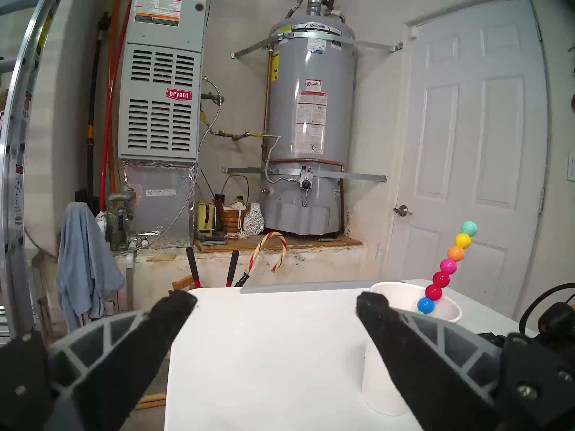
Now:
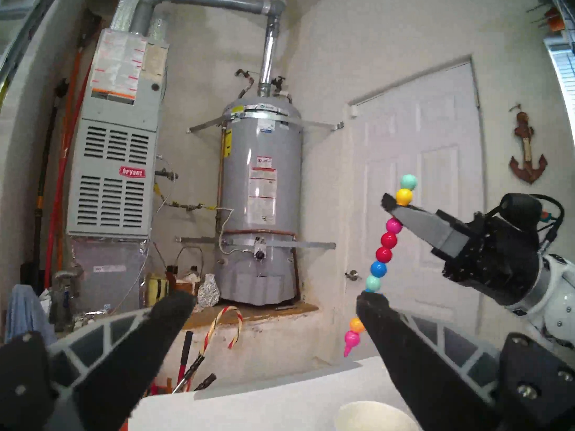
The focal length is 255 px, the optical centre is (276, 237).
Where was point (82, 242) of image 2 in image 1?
[133, 166]
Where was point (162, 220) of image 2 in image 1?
[208, 149]
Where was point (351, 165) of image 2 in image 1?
[410, 90]
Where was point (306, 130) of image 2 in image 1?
[360, 52]
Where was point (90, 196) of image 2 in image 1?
[139, 119]
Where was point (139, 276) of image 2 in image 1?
[189, 201]
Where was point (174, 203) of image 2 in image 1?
[220, 132]
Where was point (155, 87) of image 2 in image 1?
[199, 7]
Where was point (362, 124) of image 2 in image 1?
[422, 46]
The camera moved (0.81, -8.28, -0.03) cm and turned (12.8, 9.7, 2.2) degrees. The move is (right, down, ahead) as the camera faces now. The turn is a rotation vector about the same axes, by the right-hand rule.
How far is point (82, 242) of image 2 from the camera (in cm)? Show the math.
Same point in image 1: (133, 166)
Lens distortion: too large to triangulate
Depth by eye: about 113.4 cm
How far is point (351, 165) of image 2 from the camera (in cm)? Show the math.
Same point in image 1: (410, 90)
Lens distortion: too large to triangulate
Depth by eye: about 170.8 cm
